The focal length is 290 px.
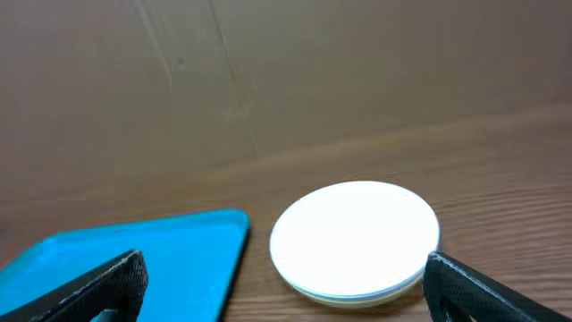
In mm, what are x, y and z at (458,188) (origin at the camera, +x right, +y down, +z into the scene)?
(238, 38, 390)

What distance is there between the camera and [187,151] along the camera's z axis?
0.680 meters

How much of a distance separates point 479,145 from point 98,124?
786 millimetres

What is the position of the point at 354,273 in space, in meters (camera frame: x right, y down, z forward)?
(0.074, 0.118, 0.301)

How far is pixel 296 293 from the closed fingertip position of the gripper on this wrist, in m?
0.236

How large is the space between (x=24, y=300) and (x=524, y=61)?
35.10 inches

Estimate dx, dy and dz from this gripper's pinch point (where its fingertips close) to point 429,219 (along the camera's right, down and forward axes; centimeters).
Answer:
(15.6, 2.9, 21.4)

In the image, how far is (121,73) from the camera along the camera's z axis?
0.618m

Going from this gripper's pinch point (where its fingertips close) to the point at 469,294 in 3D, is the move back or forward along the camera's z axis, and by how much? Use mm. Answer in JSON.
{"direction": "back", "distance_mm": 23}

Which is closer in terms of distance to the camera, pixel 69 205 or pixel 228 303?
pixel 228 303

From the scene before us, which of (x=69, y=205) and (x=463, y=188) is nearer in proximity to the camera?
(x=463, y=188)

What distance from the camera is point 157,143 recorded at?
2.232ft

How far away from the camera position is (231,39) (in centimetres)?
56.2

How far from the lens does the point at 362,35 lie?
1.742 ft

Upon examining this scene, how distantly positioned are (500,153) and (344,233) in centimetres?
28.7

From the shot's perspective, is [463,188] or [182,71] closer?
[463,188]

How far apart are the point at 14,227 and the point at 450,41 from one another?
98.6 centimetres

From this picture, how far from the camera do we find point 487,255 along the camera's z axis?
289mm

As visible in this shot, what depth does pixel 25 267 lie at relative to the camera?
47.7cm

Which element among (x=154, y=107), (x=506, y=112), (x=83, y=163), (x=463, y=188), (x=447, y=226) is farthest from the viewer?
(x=83, y=163)

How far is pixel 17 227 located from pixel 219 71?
1.878 ft

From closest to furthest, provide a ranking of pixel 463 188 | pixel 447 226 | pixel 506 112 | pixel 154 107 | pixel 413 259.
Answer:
pixel 413 259 < pixel 447 226 < pixel 463 188 < pixel 506 112 < pixel 154 107

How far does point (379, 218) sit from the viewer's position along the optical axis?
0.356 meters

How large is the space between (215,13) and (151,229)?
0.407 m

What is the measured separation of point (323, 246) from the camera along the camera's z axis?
0.343m

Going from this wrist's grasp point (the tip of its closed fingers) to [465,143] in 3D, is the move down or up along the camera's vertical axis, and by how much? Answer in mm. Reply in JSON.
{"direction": "up", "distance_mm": 62}

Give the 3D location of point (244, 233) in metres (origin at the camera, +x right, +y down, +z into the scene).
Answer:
(-0.054, 0.101, 0.400)
